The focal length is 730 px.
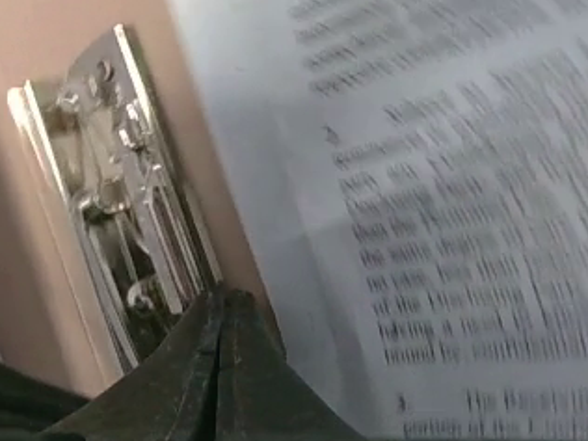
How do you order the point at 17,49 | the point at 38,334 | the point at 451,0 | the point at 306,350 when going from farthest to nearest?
the point at 38,334 > the point at 17,49 > the point at 306,350 > the point at 451,0

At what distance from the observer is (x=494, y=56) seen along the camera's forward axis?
0.105 m

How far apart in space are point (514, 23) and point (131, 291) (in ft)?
0.320

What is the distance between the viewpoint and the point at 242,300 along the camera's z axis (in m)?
0.137

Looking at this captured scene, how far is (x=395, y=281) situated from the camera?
12.4cm

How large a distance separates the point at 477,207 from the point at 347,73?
1.19 inches

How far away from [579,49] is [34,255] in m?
0.144

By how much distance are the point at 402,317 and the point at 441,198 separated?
22 millimetres

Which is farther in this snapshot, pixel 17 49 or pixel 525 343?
pixel 17 49

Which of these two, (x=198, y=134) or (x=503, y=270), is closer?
(x=503, y=270)

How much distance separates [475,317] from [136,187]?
0.242 ft

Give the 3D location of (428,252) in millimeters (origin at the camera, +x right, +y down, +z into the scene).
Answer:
(22, 5, 119)

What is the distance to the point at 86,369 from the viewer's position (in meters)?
0.188

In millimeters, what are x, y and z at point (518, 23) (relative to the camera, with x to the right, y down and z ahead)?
(31, -27, 102)

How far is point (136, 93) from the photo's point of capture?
145mm

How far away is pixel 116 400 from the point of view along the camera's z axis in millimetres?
88

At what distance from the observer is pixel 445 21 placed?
0.109 metres

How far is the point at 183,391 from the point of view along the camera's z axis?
91mm

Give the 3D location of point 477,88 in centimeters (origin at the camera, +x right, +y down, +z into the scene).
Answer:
(2.7, -1.9, 10.8)

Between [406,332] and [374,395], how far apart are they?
0.015 m

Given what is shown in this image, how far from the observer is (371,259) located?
0.126 m

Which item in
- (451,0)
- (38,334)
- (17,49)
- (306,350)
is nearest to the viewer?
(451,0)

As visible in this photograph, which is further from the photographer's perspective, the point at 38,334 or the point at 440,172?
the point at 38,334
